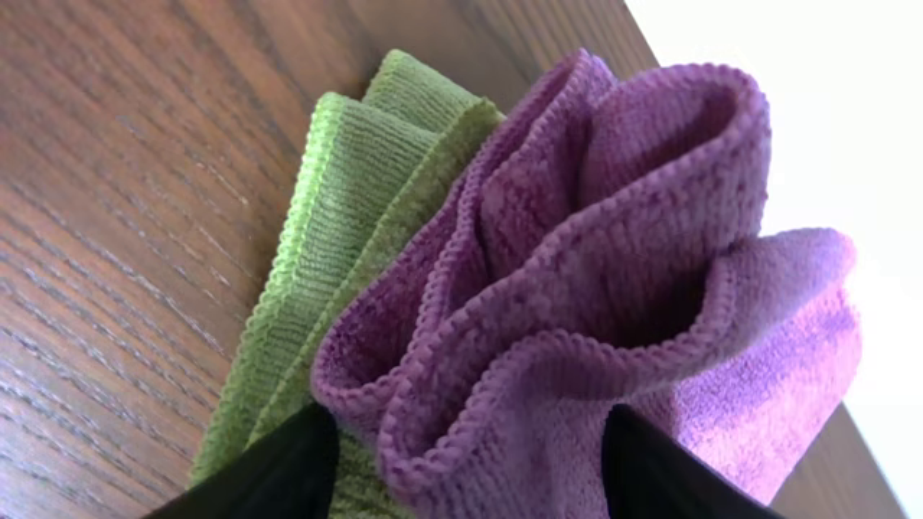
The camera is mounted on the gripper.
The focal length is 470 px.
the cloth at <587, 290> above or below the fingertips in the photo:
Above.
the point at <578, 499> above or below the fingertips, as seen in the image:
Below.
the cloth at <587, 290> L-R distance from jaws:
23 millimeters right.
